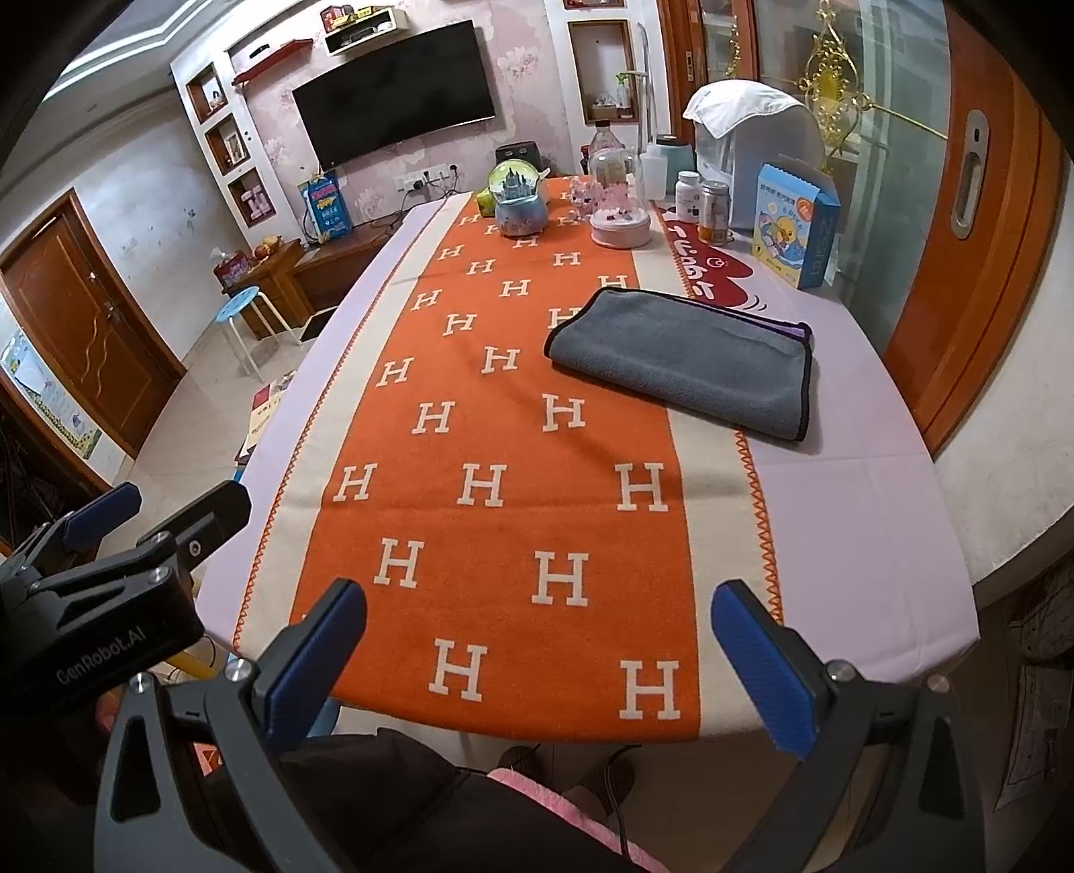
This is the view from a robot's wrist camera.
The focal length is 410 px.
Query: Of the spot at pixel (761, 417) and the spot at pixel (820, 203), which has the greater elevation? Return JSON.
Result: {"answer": "spot at pixel (820, 203)"}
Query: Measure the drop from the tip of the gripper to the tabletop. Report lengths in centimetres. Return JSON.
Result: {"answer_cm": 19.7}
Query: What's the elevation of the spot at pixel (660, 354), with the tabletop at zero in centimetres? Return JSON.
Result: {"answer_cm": 1.6}
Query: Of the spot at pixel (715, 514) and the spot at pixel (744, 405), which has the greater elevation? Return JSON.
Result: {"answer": "spot at pixel (744, 405)"}
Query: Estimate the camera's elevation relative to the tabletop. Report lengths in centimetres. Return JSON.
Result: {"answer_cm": 32.2}
